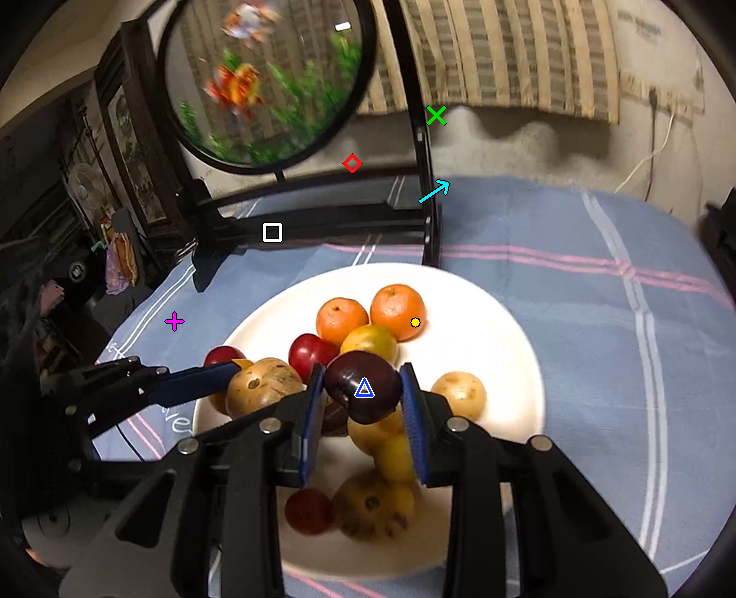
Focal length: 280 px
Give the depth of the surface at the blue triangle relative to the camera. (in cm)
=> 10.6
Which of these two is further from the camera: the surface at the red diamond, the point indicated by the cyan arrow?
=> surface at the red diamond
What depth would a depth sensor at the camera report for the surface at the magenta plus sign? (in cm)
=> 34.0
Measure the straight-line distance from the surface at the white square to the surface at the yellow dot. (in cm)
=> 25.4
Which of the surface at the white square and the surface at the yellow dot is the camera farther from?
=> surface at the white square
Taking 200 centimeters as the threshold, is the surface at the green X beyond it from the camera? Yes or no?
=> no
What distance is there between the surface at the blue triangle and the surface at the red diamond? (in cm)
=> 101.0
